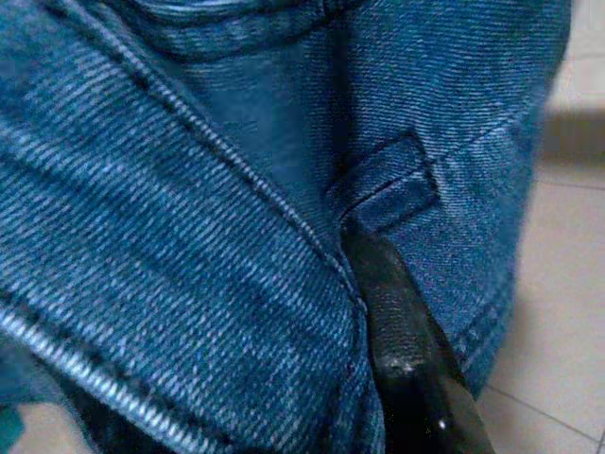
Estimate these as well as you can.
Would the spot at (338, 345) be farther from the viewpoint than the spot at (384, 138)?
no

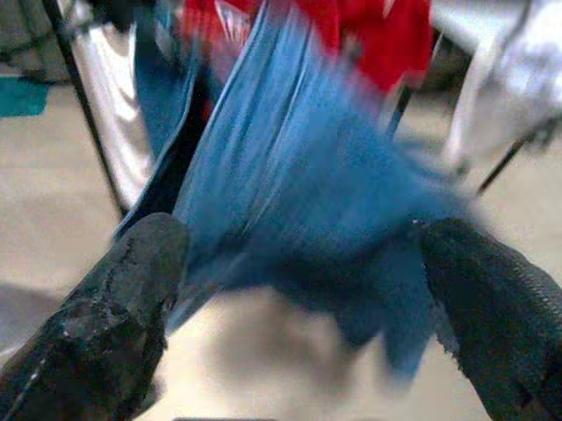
Would the spot at (488, 139) be farther from the viewpoint than the spot at (453, 243)?
yes

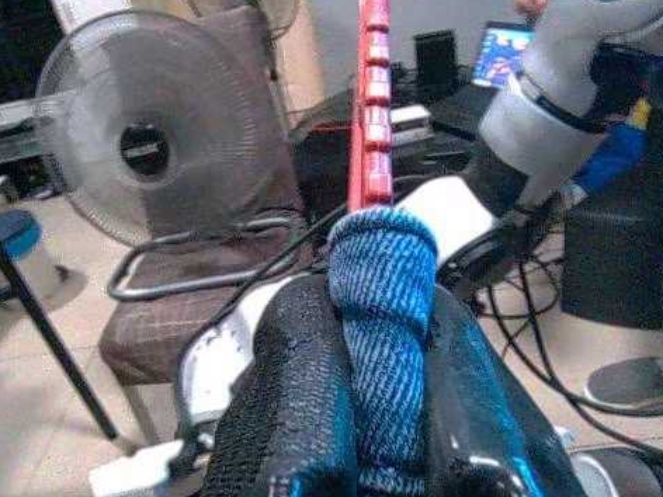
Would the spot at (273, 396) be farther from the viewpoint than the spot at (554, 90)?
no

